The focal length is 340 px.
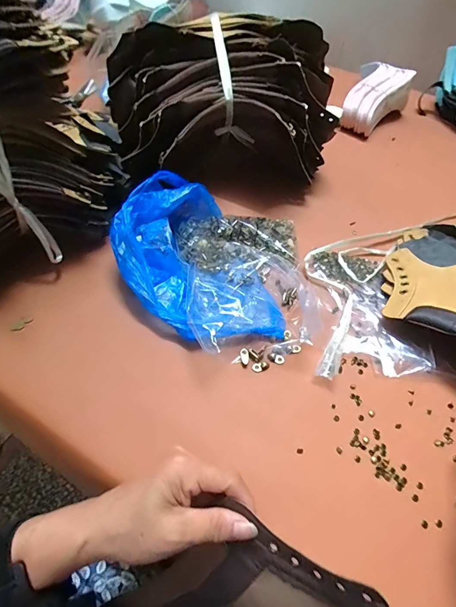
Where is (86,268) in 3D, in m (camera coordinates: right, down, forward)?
(-0.185, -0.046, 0.445)

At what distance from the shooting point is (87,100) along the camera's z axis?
749mm

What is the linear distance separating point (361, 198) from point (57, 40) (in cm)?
52.8

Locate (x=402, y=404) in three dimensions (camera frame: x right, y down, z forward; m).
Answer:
(0.178, 0.104, 0.341)

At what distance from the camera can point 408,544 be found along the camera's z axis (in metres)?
0.273

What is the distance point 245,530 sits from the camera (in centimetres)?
23.6

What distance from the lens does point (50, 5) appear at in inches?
41.37

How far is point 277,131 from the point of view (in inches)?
19.43

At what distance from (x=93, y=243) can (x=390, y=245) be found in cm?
41.7

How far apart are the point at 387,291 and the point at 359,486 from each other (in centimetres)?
22.9

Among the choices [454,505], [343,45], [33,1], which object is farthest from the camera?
[33,1]

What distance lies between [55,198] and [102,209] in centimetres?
6.2

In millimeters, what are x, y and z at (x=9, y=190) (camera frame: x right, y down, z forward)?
(-227, -118, 352)

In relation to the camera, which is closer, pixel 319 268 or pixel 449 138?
pixel 319 268

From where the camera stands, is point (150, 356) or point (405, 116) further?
point (405, 116)

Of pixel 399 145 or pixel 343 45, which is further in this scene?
pixel 343 45

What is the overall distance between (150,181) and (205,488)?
13.70 inches

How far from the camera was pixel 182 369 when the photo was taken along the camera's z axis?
376 mm

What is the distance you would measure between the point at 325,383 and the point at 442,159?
0.557 metres

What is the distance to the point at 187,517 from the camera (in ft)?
0.755

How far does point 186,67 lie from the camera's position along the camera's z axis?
45.7 centimetres

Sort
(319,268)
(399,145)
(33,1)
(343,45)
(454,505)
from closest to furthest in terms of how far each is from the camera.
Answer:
(454,505) → (319,268) → (399,145) → (343,45) → (33,1)

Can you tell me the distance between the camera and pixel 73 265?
44.7cm
